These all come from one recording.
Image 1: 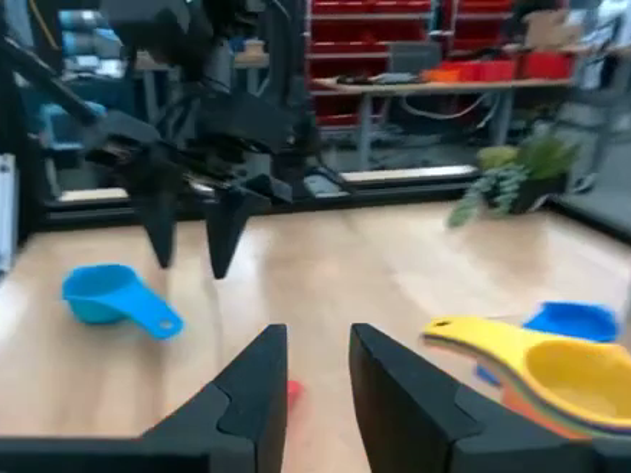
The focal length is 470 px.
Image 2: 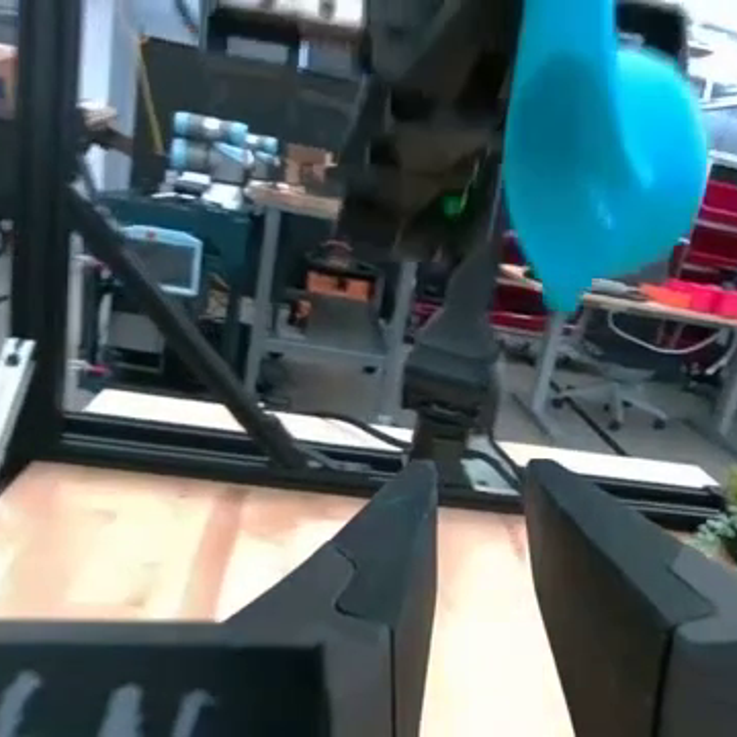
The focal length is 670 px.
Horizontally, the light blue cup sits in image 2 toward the right.
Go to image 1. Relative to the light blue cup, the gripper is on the right.
